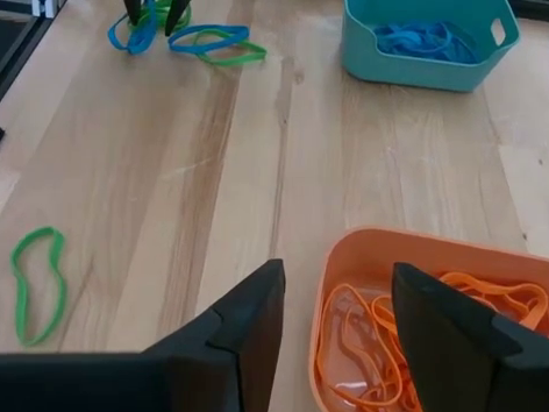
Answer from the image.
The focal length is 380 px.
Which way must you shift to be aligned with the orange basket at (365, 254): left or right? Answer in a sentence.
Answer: Measured against the claw, the orange basket at (365, 254) lies right.
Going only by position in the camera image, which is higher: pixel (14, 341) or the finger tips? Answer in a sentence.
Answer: The finger tips are higher in the camera image.
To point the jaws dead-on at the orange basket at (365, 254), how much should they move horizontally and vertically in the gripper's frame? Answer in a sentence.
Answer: Aligning the claw with the orange basket at (365, 254) in the gripper's frame takes 2.4cm right and 4.5cm down.
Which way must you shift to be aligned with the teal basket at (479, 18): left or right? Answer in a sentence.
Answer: Measured against the claw, the teal basket at (479, 18) lies right.
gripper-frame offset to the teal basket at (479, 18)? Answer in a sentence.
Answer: In the gripper's own frame, the offset from the fingertips to the teal basket at (479, 18) is 16.1cm right, 10.6cm up and 32.0cm forward.
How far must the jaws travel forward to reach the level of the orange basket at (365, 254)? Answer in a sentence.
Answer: The orange basket at (365, 254) lies ahead of the gripper tips, along the gripper axis, by 10.1cm.
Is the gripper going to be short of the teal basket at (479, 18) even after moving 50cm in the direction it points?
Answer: No
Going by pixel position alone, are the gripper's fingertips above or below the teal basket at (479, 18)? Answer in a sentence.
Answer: The gripper's fingertips appear below the teal basket at (479, 18) in the 2D image.
